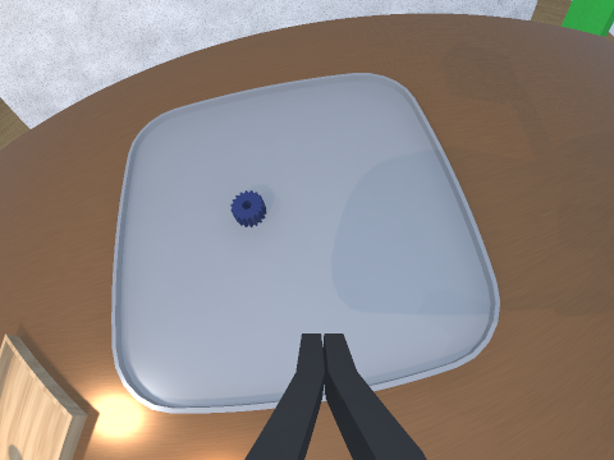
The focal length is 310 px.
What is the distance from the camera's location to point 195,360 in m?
0.18

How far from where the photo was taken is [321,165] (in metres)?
0.23

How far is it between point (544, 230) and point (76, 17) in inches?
30.26

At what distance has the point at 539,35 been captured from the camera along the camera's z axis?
0.33 meters

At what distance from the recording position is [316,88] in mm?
269

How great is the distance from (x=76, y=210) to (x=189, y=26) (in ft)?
1.52

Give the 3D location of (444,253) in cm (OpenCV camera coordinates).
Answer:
(9.4, 1.6, 19.5)

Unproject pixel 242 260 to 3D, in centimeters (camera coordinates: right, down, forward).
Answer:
(-4.4, 2.0, 20.3)

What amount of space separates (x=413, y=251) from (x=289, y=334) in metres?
0.10

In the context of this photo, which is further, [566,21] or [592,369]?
[566,21]

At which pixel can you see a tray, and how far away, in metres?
(314, 256), 0.201 metres

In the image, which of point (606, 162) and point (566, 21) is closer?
point (606, 162)

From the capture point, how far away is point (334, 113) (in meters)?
0.25

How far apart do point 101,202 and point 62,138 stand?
0.514 feet

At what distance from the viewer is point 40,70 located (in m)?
0.41

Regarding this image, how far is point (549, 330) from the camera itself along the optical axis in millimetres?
167

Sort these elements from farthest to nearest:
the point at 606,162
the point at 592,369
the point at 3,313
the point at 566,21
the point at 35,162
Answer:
the point at 566,21
the point at 35,162
the point at 606,162
the point at 3,313
the point at 592,369

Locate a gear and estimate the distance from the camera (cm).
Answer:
(252, 214), 20.3 cm

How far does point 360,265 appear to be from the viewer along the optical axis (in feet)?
0.64
